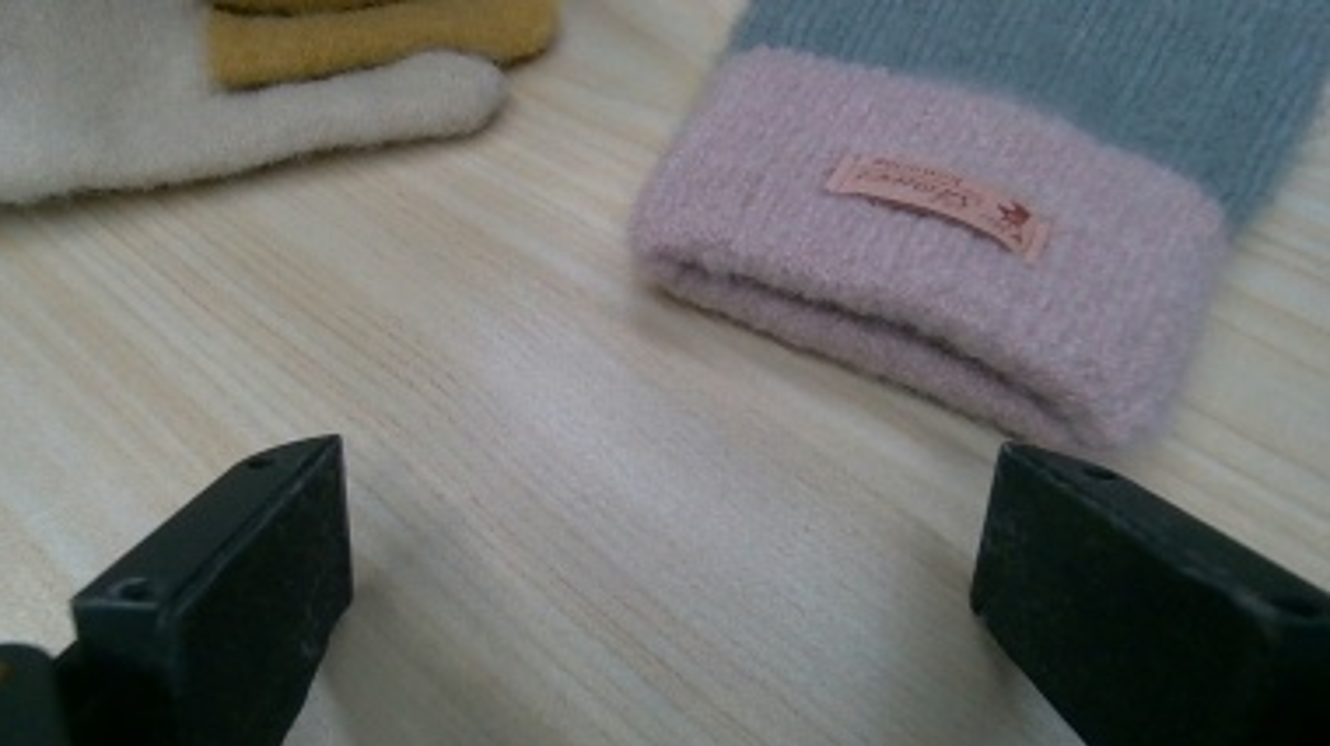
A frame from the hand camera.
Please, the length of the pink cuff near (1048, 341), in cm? 7.9
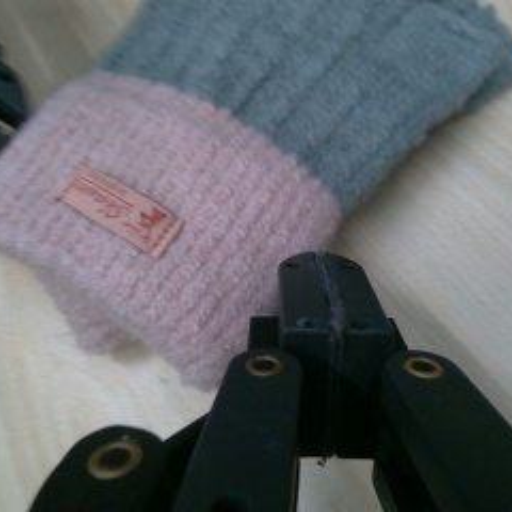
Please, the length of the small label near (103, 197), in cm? 2.9
